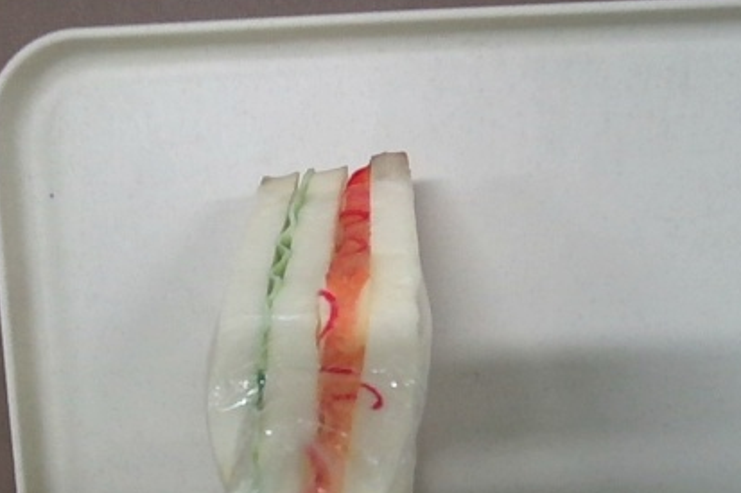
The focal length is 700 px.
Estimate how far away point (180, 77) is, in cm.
23.7
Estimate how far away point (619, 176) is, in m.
0.23
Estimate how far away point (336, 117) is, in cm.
23.6
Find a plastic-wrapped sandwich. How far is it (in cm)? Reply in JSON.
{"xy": [318, 371], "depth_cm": 15.3}
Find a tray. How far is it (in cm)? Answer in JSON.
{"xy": [671, 190], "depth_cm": 23.2}
